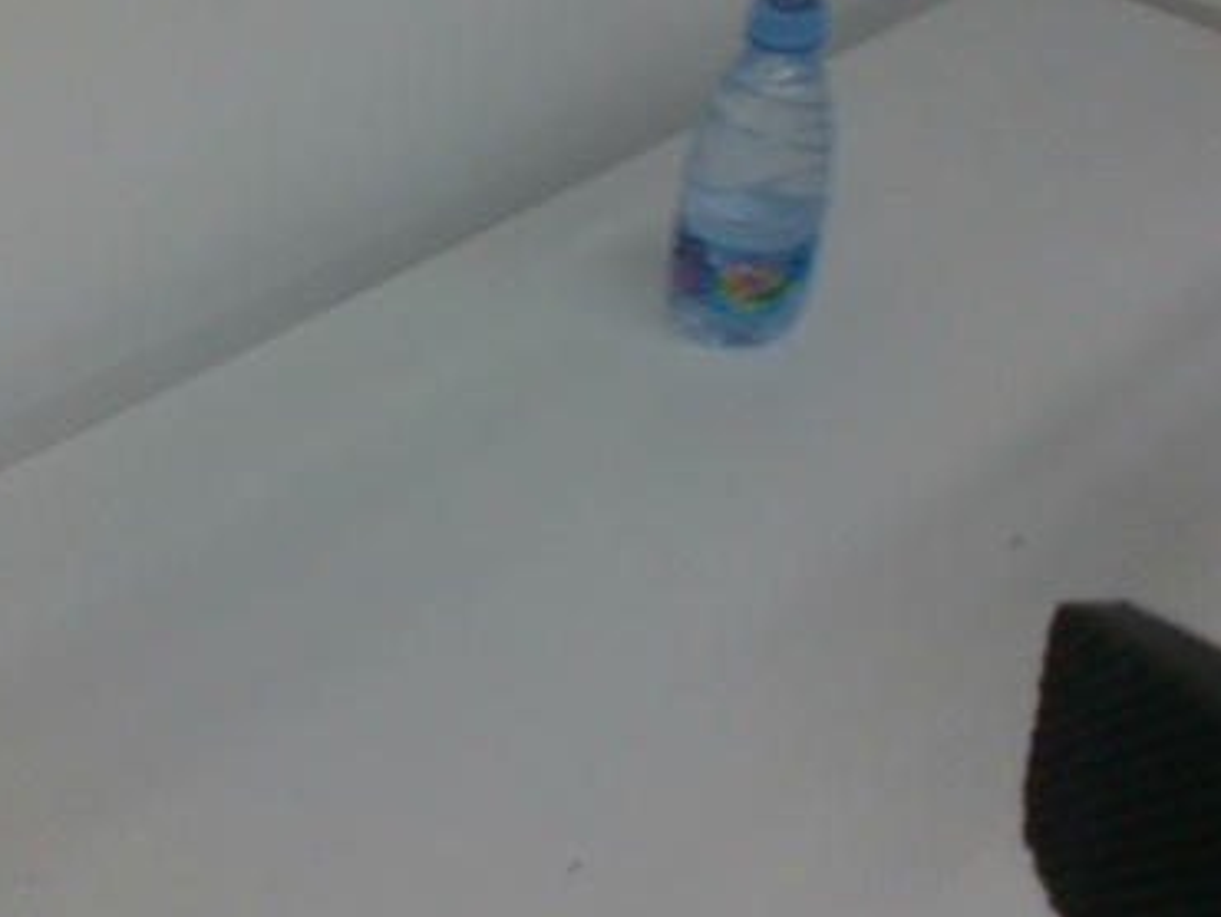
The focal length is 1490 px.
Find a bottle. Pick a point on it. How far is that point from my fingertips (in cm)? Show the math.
Where the fingertips would meet: at (444, 746), depth: about 11.9 cm
Bottle: at (754, 202), depth: about 65.4 cm
Ahead = object depth - fingertip depth = 65.4 - 11.9 = 53.5 cm
Right of the fingertips: about 15.2 cm
Down from the fingertips: about -10.9 cm
Total distance = sqrt(ahead^2 + right^2 + down^2) = sqrt(53.5^2 + 15.2^2 + (-10.9)^2) = 56.7 cm
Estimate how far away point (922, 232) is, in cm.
75.9
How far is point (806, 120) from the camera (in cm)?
63.4
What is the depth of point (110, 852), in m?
0.529
